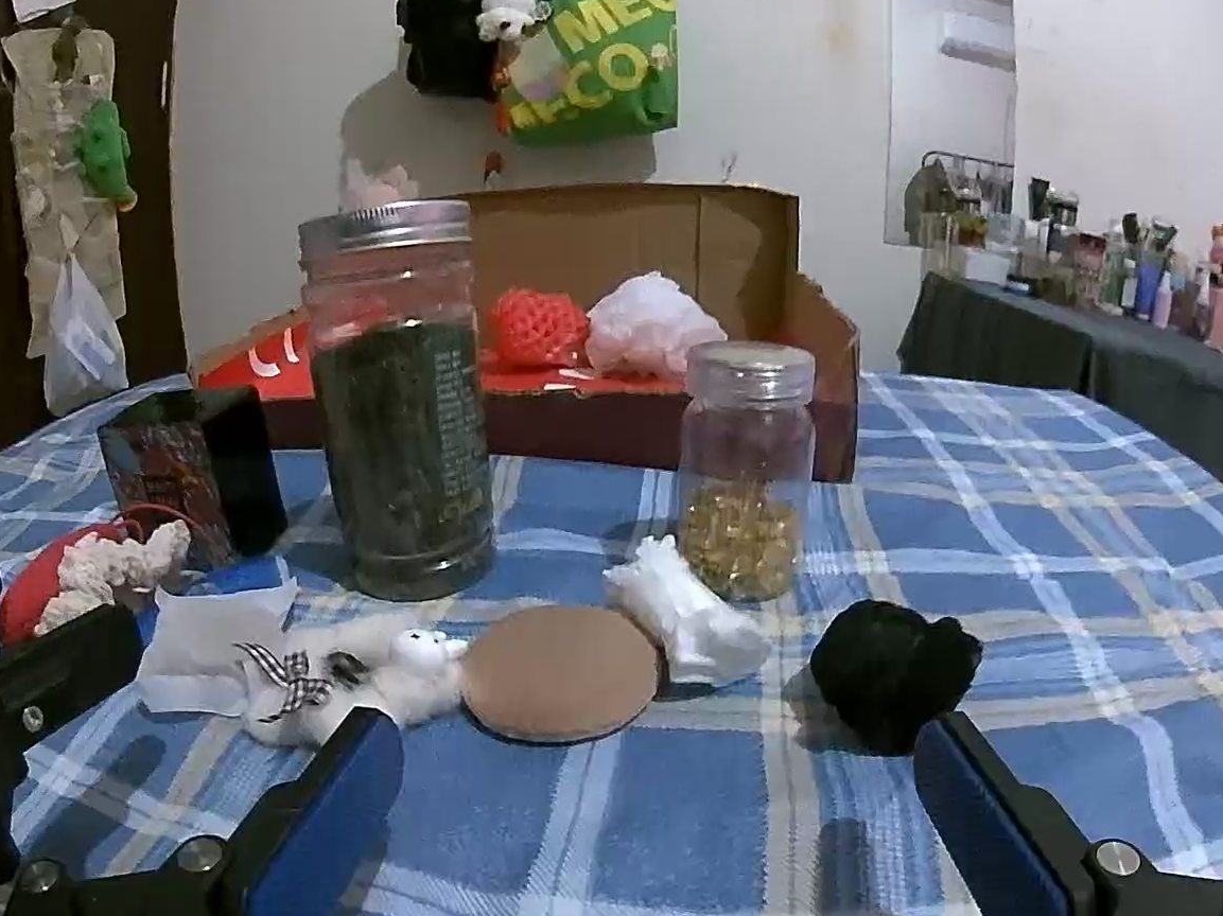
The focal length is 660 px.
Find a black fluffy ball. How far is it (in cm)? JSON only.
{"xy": [894, 669], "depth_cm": 14.4}
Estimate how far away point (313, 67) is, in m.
1.085
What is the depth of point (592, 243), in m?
0.496
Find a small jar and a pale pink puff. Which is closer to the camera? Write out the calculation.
Small jar: pixel (748, 473), depth ~ 20.0 cm
Pale pink puff: pixel (656, 324), depth ~ 42.8 cm
Comparison: 20.0 < 42.8
Answer: small jar
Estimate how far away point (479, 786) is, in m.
0.143
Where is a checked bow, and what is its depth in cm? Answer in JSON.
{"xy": [294, 679], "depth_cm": 15.4}
